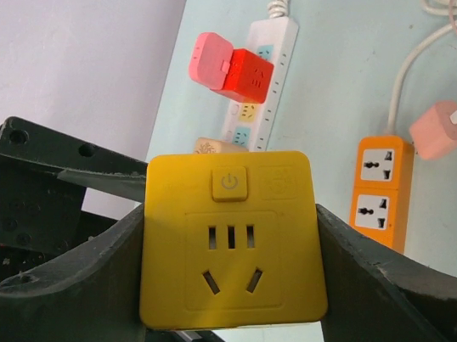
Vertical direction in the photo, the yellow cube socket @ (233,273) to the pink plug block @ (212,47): up.
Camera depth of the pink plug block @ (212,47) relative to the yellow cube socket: farther.
